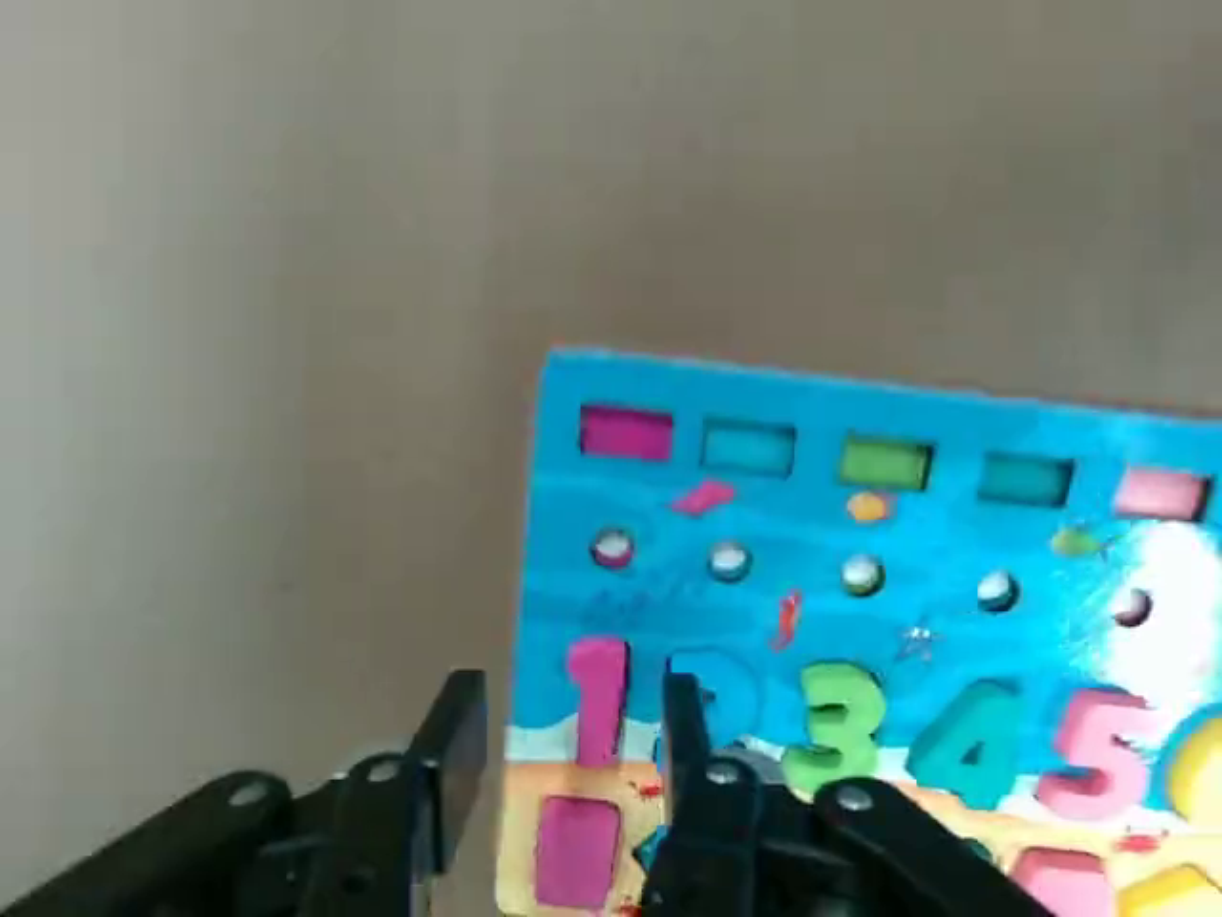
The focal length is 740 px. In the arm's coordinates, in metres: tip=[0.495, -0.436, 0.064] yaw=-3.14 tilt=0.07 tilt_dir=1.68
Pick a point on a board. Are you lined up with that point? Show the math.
Board: at (860, 554)
Spot straight below the gripper: (583, 636)
Error right in the picture ≈ 0.069 m
Error up in the picture ≈ 0.022 m
Picture right, in the arm's axes = (cos(yaw), sin(yaw)) = (cos(-3.14), sin(-3.14)) = (-1.000, -0.002)
Picture up, in the arm's axes = (-sin(yaw), cos(yaw)) = (0.002, -1.000)
Move = error right × picture right + error up × picture up = 0.069 × (-1.000, -0.002) + 0.022 × (0.002, -1.000) = (-0.069, -0.022) m
Goal = tip + move = (0.495, -0.436) + (-0.069, -0.022) = (0.426, -0.458) m
Length of the move = √((-0.069)² + (-0.022)²) = 0.072 m
Lined up (within 0.02 m)? 0.072 ≥ 0.02, so no
